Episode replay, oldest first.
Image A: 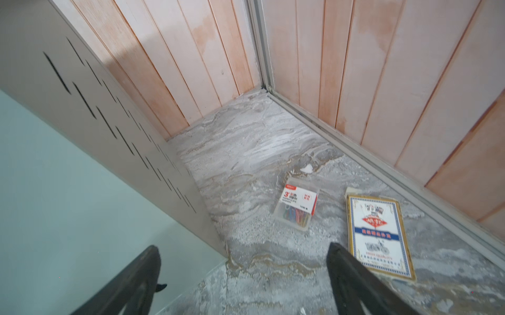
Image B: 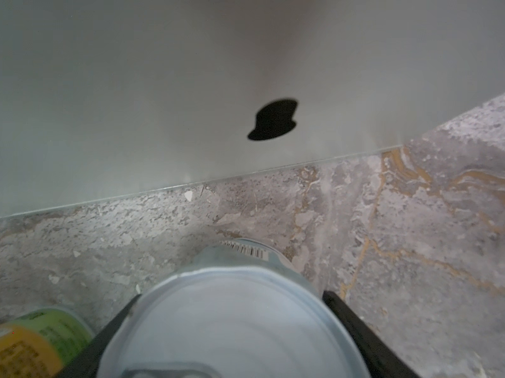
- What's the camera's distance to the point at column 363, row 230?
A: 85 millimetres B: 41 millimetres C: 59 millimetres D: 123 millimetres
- D: 123 millimetres
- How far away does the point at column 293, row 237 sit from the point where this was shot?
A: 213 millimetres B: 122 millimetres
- B: 122 millimetres
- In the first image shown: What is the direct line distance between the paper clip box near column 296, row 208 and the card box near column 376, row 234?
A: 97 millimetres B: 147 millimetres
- A: 97 millimetres
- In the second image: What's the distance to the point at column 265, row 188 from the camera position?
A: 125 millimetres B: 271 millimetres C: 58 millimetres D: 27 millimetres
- A: 125 millimetres
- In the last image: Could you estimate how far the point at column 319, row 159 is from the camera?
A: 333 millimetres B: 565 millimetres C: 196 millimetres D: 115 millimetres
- D: 115 millimetres
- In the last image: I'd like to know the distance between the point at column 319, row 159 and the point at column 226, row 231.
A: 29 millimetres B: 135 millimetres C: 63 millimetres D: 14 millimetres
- C: 63 millimetres
